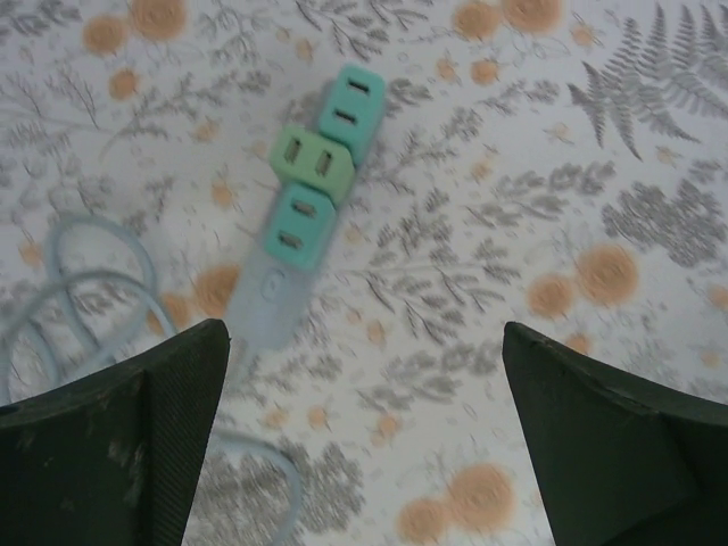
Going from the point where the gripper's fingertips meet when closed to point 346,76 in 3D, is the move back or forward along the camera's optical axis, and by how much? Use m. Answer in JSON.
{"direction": "forward", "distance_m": 0.087}

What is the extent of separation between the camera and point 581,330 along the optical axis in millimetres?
301

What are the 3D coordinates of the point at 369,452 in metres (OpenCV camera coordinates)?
(0.006, 0.120, 0.298)

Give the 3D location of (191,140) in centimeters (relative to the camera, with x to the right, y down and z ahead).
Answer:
(-11.7, -9.3, 30.9)

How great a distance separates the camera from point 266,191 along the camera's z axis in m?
0.307

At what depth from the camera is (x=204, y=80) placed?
12.26 inches

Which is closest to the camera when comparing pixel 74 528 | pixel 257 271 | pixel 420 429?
pixel 74 528

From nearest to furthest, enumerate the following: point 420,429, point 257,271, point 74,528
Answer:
point 74,528
point 257,271
point 420,429

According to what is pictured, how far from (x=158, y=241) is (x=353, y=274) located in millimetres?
136

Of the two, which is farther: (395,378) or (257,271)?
(395,378)

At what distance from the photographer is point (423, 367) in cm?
30.1

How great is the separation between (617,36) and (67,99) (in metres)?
0.390

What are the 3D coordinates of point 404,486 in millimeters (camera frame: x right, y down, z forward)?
(30, 142, 297)

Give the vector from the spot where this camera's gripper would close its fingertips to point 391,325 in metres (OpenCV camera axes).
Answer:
(0.021, 0.016, 0.153)

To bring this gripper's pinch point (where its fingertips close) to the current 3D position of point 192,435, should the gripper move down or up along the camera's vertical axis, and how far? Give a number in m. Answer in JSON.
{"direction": "down", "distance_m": 0.025}

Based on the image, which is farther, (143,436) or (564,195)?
(564,195)

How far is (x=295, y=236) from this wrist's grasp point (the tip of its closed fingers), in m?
0.097

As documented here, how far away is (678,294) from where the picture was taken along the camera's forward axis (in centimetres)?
30.1

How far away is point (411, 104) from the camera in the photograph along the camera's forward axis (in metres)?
0.309

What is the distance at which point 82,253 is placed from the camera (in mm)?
306

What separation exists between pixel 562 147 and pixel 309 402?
0.246 metres

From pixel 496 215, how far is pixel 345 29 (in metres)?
0.169

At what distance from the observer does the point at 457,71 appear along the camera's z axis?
31.0 cm

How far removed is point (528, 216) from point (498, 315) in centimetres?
7.1

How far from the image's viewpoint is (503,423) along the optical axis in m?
0.298

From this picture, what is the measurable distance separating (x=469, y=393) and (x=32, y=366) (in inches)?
11.76

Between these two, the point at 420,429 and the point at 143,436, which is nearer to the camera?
the point at 143,436
